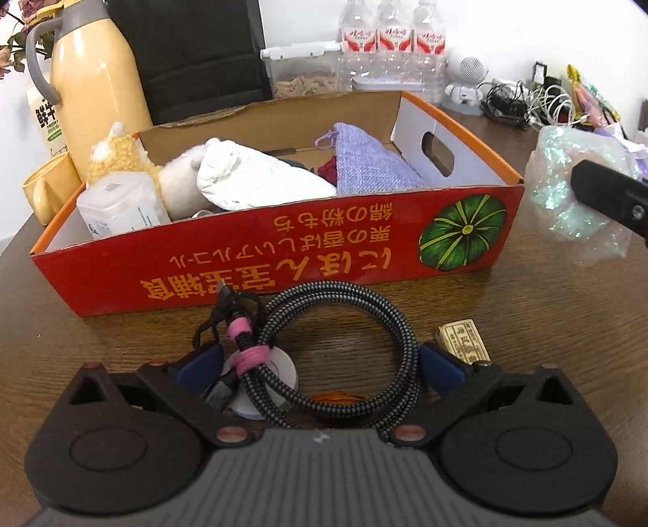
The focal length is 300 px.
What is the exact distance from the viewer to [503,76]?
0.47m

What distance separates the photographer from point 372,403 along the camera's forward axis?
120mm

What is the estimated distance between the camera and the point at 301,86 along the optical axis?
0.39 metres

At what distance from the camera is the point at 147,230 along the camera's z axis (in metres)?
0.14

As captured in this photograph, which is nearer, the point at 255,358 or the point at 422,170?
the point at 255,358

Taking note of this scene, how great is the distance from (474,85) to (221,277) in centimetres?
56.3

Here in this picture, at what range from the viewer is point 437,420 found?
0.208ft

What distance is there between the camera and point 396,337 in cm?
16.5

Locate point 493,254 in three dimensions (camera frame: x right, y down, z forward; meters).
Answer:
(0.116, -0.006, 0.186)

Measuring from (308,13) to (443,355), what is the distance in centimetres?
57.2

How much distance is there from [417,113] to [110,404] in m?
0.33

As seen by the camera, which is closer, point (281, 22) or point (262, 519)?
point (262, 519)

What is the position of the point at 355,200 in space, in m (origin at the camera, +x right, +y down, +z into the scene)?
(0.015, -0.030, 0.142)

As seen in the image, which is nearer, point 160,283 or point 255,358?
point 255,358

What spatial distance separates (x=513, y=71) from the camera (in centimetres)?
46.2

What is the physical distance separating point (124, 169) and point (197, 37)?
31.2 cm

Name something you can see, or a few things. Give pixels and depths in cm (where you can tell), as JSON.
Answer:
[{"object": "brown table", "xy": [548, 308], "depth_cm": 16.7}, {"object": "white tape roll", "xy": [279, 373], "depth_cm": 13.8}, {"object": "white cloth", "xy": [258, 178], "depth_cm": 20.1}, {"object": "coiled braided cable", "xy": [344, 344]}, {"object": "red cardboard box", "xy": [283, 251], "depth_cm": 16.1}, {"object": "small gold packet", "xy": [463, 340], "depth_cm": 14.6}]

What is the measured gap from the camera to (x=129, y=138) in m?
0.19
